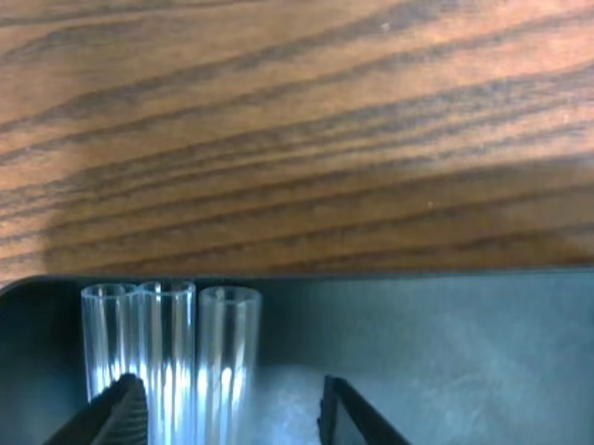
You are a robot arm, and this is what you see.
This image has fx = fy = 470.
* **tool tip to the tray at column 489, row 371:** 8 cm
